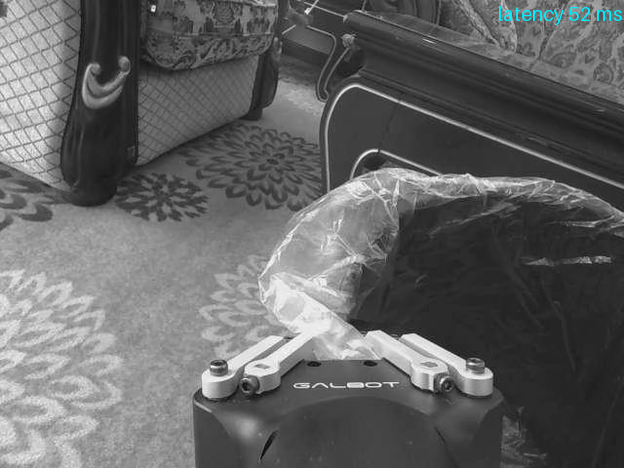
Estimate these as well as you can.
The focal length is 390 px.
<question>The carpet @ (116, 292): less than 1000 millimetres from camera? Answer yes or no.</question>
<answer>yes</answer>
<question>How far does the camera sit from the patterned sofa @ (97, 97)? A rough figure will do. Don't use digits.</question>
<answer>six hundred ninety-six millimetres</answer>
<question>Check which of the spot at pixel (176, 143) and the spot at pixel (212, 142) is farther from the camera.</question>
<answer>the spot at pixel (212, 142)</answer>
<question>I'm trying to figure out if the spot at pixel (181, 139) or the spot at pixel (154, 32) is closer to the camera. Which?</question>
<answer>the spot at pixel (154, 32)</answer>
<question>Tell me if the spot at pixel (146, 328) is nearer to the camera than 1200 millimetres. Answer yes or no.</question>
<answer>yes</answer>
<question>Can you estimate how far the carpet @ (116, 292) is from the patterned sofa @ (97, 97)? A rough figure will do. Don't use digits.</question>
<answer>three hundred fifty-nine millimetres</answer>
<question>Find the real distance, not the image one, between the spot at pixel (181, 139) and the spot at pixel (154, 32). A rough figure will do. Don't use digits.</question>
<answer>three hundred thirty-five millimetres</answer>
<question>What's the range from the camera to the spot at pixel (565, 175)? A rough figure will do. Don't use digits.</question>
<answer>six hundred seventeen millimetres</answer>
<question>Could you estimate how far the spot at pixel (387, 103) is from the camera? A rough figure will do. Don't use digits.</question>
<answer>six hundred forty-nine millimetres</answer>
